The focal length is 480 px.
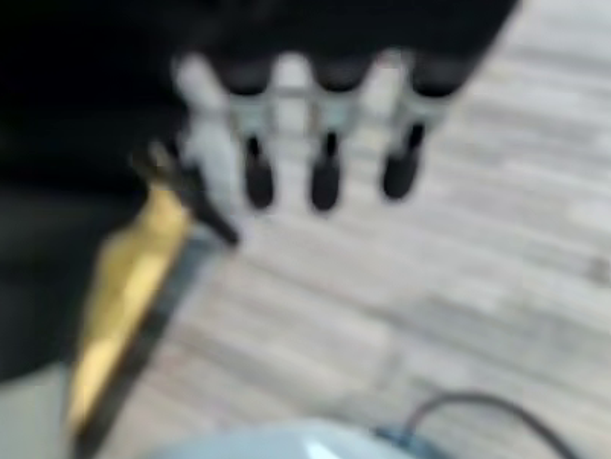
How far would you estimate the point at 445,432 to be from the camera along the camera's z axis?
0.556 m

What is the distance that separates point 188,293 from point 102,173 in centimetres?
64.5

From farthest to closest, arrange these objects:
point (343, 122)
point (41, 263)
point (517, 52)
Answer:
point (517, 52) → point (343, 122) → point (41, 263)

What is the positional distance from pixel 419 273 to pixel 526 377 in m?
0.182

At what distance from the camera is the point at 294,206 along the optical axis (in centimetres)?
74.1

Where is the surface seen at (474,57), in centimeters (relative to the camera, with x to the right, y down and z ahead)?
(3.6, -3.6, 10.7)

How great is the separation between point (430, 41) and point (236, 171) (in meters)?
0.709

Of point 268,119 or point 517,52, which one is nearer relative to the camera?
point 268,119

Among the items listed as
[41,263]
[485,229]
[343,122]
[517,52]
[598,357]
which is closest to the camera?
[41,263]

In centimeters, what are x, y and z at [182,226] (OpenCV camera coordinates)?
(-16.7, -0.3, 65.4)

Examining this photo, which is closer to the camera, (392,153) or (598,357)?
(392,153)

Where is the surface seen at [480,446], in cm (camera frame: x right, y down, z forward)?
(20.6, 25.4, 54.1)

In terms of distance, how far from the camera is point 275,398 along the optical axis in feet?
2.043

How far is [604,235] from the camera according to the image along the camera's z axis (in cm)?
61.1

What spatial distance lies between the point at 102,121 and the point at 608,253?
0.659m

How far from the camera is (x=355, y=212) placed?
71.1 cm

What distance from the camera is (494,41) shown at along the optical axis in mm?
105

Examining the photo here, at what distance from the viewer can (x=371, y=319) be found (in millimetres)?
637

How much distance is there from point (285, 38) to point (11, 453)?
0.469ft

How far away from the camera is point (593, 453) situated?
51.2 cm

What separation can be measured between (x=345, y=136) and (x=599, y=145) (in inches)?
25.07

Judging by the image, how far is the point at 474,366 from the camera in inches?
22.83

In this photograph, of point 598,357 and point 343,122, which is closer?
point 343,122
